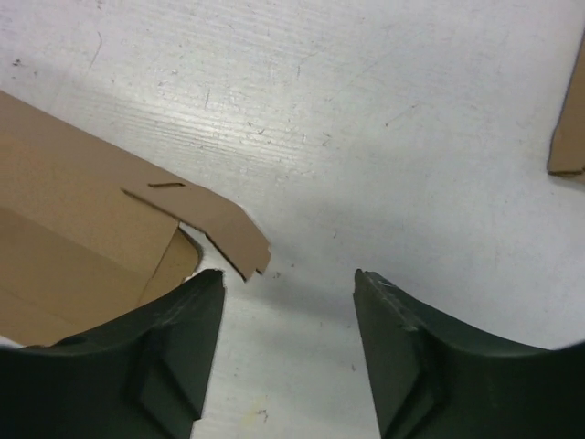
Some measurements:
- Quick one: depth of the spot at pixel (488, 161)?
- 20.3 cm.
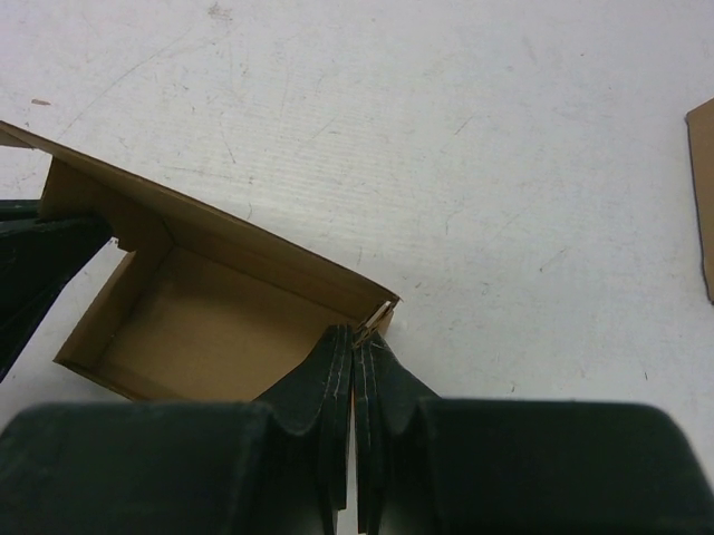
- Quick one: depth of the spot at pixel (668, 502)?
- 2.8 cm.
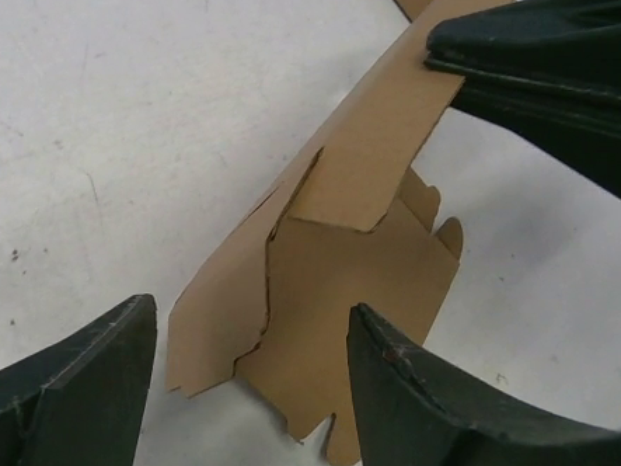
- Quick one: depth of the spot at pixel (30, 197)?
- 23.0 cm.
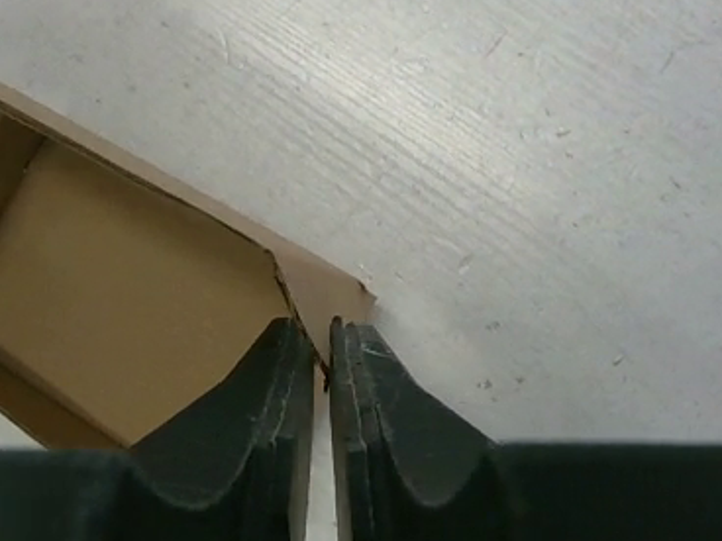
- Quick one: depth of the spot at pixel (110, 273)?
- 24.2 cm.
